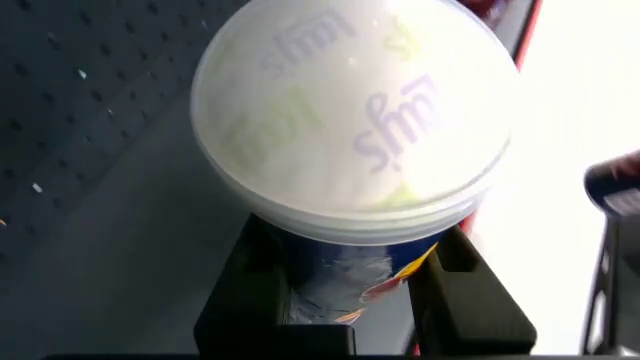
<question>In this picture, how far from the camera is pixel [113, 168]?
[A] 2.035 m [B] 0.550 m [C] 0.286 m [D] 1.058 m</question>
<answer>[C]</answer>
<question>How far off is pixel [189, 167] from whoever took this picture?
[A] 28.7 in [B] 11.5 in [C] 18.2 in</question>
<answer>[B]</answer>
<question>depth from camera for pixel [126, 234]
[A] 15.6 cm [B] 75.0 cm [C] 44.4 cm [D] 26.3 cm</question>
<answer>[D]</answer>
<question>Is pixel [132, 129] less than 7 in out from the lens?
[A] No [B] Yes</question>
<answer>[A]</answer>
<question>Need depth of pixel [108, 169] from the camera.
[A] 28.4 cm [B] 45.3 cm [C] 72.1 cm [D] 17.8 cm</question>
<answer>[A]</answer>
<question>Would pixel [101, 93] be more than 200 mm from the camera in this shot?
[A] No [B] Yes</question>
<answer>[B]</answer>
